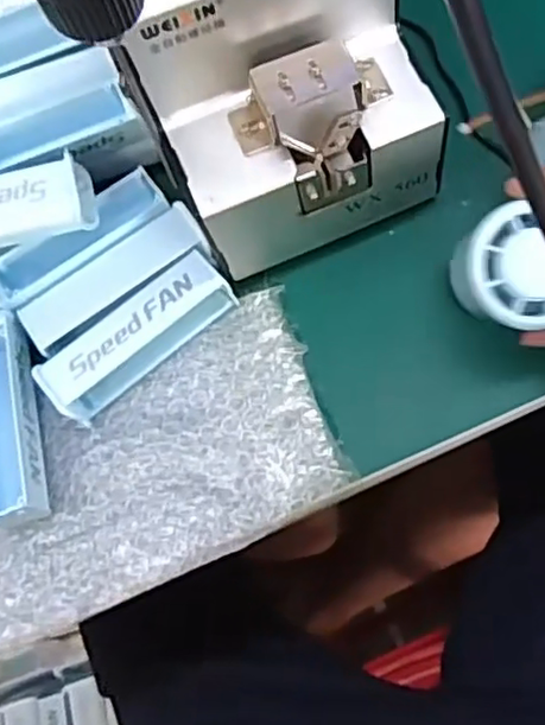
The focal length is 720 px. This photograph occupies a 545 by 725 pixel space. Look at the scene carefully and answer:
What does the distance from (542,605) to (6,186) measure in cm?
45.0

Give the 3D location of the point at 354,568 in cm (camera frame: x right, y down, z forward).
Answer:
(9.5, 23.1, 81.9)

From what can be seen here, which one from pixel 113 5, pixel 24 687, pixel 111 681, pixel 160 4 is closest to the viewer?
pixel 113 5

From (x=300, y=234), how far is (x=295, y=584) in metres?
0.537

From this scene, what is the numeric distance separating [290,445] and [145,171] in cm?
16.7

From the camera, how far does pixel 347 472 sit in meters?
0.353

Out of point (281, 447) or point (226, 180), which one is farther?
point (281, 447)

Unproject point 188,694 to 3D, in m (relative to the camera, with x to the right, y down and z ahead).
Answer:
(-0.060, 0.247, 0.564)

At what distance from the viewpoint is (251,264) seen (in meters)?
0.382

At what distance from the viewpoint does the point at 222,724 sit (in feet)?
1.760

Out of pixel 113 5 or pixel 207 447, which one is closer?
pixel 113 5

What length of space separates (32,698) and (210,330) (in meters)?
0.570

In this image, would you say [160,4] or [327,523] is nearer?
[160,4]

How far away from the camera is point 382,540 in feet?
2.659

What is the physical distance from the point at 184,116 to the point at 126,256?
86mm

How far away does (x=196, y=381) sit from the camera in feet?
1.250

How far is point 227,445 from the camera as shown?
36.7 centimetres

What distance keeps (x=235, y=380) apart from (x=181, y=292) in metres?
0.053

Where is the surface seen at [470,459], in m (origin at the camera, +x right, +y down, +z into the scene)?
(0.217, 0.105, 0.767)

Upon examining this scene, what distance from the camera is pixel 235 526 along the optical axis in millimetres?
353

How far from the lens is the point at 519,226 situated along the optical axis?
30.4 centimetres

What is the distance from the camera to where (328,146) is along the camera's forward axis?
32.1cm

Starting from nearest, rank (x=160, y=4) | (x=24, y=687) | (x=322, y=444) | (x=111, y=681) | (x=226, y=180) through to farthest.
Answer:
1. (x=160, y=4)
2. (x=226, y=180)
3. (x=322, y=444)
4. (x=111, y=681)
5. (x=24, y=687)
